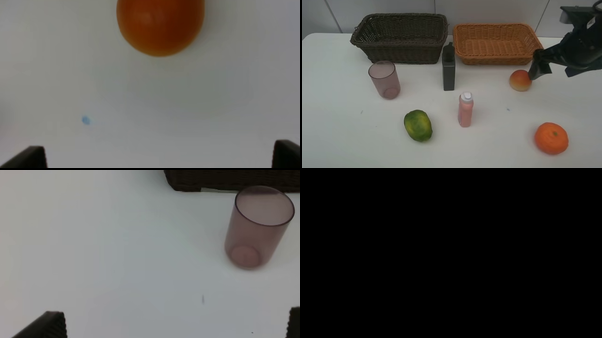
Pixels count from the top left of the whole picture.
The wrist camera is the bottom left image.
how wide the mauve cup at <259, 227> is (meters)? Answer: 0.066
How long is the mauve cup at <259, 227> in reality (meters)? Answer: 0.106
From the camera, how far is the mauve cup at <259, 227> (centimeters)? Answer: 37.6
